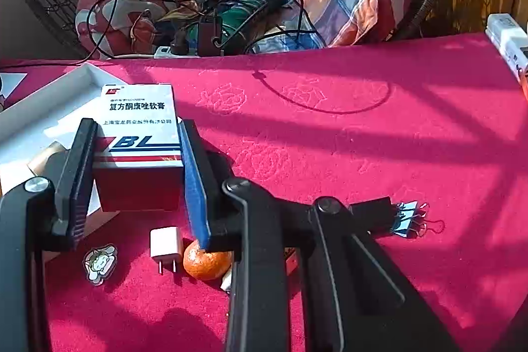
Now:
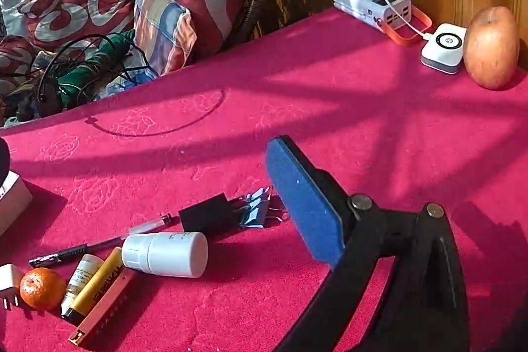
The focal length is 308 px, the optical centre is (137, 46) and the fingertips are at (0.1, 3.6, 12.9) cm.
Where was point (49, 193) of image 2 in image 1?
[213, 148]
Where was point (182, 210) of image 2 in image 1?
[353, 204]
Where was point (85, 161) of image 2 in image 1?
[254, 121]
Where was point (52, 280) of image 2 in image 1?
[224, 254]
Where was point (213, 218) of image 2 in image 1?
[377, 219]
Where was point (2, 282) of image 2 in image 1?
[163, 246]
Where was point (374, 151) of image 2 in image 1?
[487, 196]
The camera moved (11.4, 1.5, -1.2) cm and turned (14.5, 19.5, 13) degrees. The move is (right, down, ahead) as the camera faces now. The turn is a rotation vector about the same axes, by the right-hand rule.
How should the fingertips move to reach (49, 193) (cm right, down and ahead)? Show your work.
Match in image 1: (213, 148)
Lens distortion: too large to triangulate
Estimated depth ~ 31.8 cm
Right of the camera ~ -10.2 cm
Down from the camera ~ 17.1 cm
From the fingertips = (right, down, depth) - fingertips = (-10.2, 17.1, 31.8) - (0.1, 3.6, 12.9) = (-10.3, 13.5, 18.9) cm
Would the fingertips close on that exact spot? no
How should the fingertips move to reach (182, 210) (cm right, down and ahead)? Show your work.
Match in image 1: (353, 204)
Lens distortion: too large to triangulate
Estimated depth ~ 22.1 cm
Right of the camera ~ 3.6 cm
Down from the camera ~ 13.3 cm
From the fingertips = (right, down, depth) - fingertips = (3.6, 13.3, 22.1) - (0.1, 3.6, 12.9) = (3.5, 9.7, 9.2) cm
Would the fingertips close on that exact spot? no
